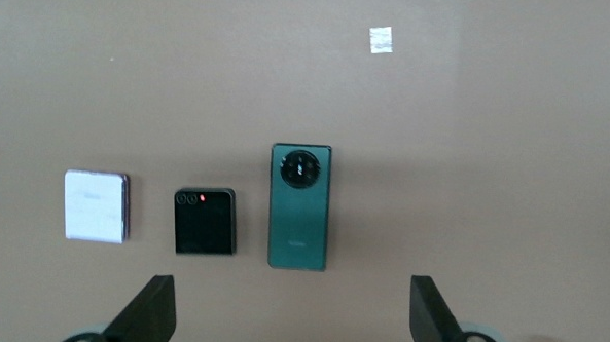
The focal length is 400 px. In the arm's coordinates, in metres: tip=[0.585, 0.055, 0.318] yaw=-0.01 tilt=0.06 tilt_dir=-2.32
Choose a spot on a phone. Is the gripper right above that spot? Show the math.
Phone: pixel (299, 165)
Where the gripper would land: (320, 152)
Gap right in the picture ~ -0.024 m
Gap up in the picture ~ -0.015 m
Picture right, in the arm's axes = (cos(yaw), sin(yaw)) = (cos(-0.01), sin(-0.01)) = (1.000, -0.010)
Picture up, in the arm's axes = (-sin(yaw), cos(yaw)) = (0.010, 1.000)
Move = gap right * picture right + gap up * picture up = -0.024 * (1.000, -0.010) + (-0.015) * (0.010, 1.000) = (-0.024, -0.015) m
New position = tip + move = (0.585, 0.055) + (-0.024, -0.015) = (0.561, 0.040) m
Length of the move = sqrt((-0.024)**2 + (-0.015)**2) = 0.028 m
Lined up (within 0.02 m)? 0.028 >= 0.02, so no
